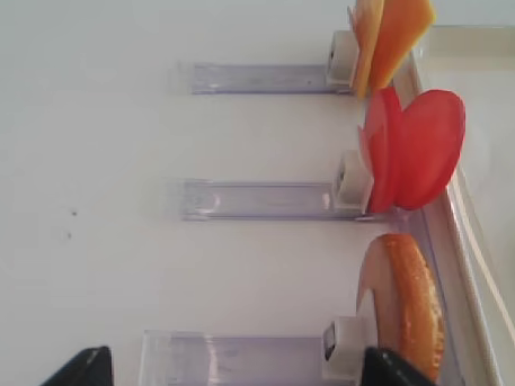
Work out how long the red tomato slice seen at (435, 119) is. Answer in centimeters.
Answer: Around 7.3 centimetres
